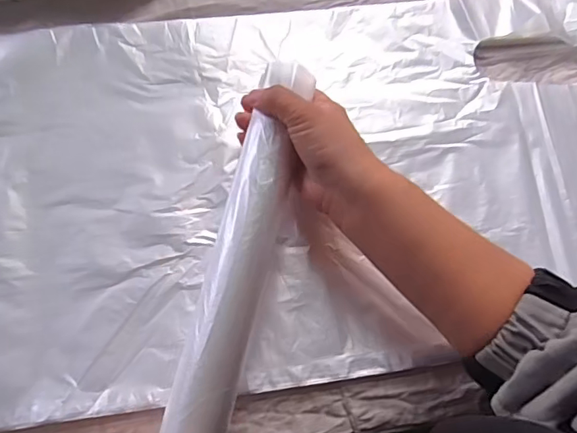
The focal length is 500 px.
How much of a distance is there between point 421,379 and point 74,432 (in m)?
0.241

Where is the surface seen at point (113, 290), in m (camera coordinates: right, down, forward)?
(-0.127, 0.053, 0.373)

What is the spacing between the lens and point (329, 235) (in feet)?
1.281

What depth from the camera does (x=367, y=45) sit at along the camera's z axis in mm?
437

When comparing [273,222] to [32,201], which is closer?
[273,222]

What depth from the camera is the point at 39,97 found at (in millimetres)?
412

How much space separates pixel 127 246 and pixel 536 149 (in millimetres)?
341

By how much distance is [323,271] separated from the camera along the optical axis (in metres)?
0.390

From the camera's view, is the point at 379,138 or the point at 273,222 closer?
the point at 273,222

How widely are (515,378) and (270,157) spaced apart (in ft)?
0.654

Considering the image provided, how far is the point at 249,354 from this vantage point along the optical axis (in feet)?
1.190

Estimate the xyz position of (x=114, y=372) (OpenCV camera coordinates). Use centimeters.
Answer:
(-11.9, 10.6, 35.6)

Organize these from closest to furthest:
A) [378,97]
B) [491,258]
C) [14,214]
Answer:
[491,258], [14,214], [378,97]

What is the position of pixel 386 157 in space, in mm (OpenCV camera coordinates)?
(81, -49, 409)

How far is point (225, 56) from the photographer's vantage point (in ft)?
1.404

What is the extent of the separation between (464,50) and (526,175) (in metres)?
0.123

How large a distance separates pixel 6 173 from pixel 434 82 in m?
0.359

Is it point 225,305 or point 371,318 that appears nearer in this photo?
point 225,305

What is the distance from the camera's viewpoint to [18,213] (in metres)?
0.384

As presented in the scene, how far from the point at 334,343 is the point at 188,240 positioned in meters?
0.132

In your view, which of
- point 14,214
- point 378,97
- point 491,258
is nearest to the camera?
point 491,258

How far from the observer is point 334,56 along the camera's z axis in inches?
17.10

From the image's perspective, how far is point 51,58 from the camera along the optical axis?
1.376 ft
